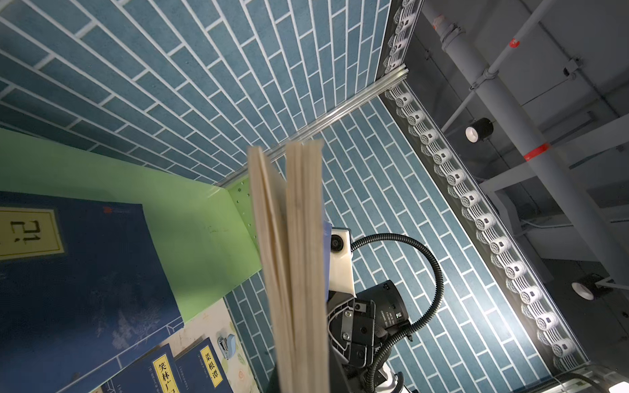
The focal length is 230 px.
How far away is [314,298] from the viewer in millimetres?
64

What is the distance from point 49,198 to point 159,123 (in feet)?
1.469

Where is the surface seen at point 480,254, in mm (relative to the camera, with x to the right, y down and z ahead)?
(522, 174, 732)

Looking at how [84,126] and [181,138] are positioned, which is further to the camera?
[181,138]

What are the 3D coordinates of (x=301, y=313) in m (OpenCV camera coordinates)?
(-0.004, 0.032, 0.064)

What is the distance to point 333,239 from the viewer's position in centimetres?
26.3

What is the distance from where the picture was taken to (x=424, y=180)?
79.6 cm

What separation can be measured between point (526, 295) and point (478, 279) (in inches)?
5.22

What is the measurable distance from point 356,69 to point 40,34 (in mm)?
684

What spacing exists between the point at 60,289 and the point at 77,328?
0.086 feet

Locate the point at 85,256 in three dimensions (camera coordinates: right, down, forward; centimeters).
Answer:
(-17.0, 4.1, 15.8)

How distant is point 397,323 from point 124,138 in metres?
0.656

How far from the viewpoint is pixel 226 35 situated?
0.456m

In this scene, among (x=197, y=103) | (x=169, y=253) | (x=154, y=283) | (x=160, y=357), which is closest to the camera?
(x=154, y=283)

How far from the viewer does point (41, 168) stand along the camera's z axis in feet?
0.582

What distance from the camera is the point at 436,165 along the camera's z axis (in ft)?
2.622

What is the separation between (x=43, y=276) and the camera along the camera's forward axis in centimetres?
12.9

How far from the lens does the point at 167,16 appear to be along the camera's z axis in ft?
1.255

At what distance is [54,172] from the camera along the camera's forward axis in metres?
0.186

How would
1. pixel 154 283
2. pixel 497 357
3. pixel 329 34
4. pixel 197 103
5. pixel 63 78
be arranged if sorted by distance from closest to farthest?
pixel 154 283
pixel 63 78
pixel 197 103
pixel 329 34
pixel 497 357

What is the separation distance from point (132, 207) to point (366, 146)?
752 mm

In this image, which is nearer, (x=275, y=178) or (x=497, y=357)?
(x=275, y=178)

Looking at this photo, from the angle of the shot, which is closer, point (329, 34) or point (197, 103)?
point (197, 103)
